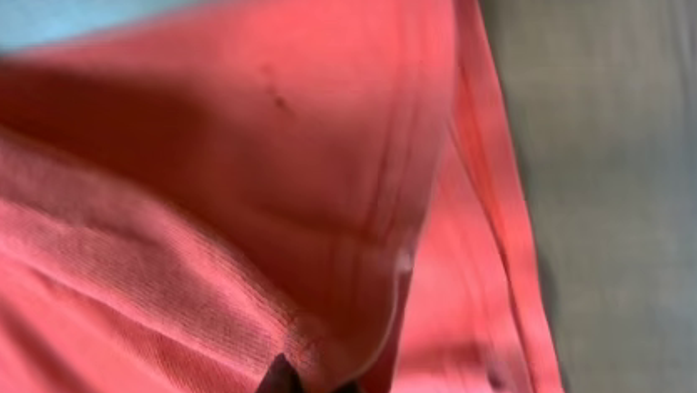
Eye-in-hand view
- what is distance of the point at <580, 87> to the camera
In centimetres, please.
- 15.7 centimetres
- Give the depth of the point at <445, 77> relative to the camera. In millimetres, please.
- 159 millimetres
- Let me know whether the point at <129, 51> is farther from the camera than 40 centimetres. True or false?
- False
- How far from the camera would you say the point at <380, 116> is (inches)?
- 6.5 inches
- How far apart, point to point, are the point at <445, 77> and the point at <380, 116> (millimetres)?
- 22 millimetres
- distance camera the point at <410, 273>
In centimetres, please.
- 18.0 centimetres
